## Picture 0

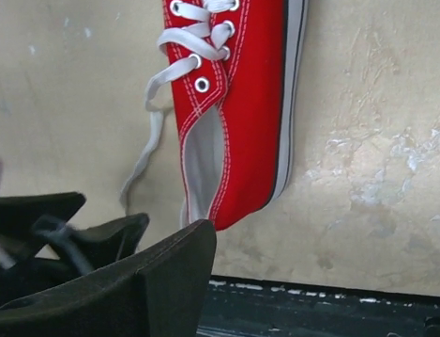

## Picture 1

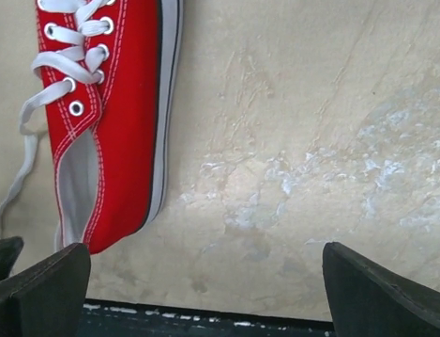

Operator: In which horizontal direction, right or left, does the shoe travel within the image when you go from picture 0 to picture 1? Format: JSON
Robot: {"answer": "left"}
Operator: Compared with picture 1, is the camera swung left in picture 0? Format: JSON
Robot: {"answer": "yes"}
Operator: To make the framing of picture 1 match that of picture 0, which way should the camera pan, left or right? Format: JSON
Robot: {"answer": "left"}
